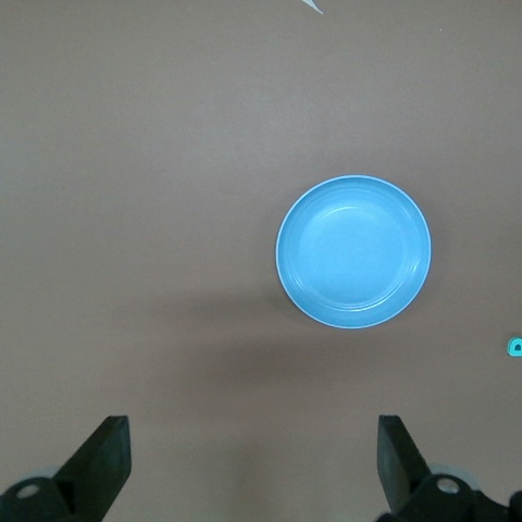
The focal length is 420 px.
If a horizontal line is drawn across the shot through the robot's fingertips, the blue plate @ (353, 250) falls above it.
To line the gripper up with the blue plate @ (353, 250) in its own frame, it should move 0.104 metres right and 0.048 metres up.
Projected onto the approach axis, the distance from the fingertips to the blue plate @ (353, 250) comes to 0.395 metres.
